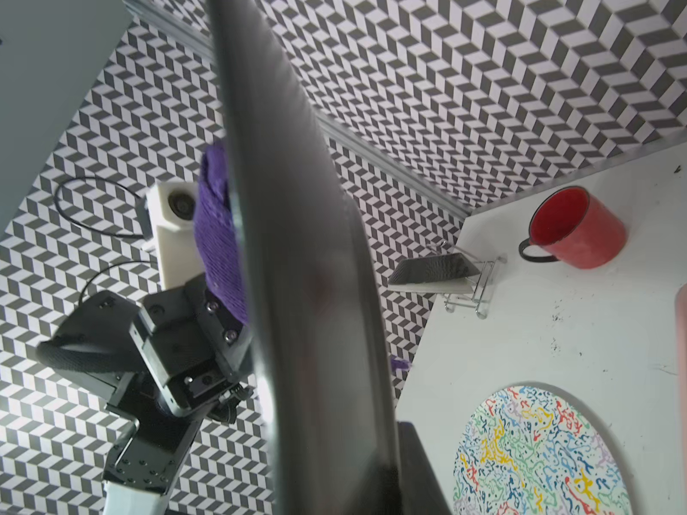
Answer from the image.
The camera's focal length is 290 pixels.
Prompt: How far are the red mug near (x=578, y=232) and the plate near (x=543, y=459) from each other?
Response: 27.3 cm.

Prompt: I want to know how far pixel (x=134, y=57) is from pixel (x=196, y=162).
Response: 23.8 cm.

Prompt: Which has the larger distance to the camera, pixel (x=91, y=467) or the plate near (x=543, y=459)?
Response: Pixel (x=91, y=467).

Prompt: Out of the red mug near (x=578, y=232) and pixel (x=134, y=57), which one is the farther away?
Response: Pixel (x=134, y=57).

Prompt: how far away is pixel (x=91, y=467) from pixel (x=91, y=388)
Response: 56.6 cm.

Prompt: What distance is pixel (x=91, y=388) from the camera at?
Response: 23.8 cm.

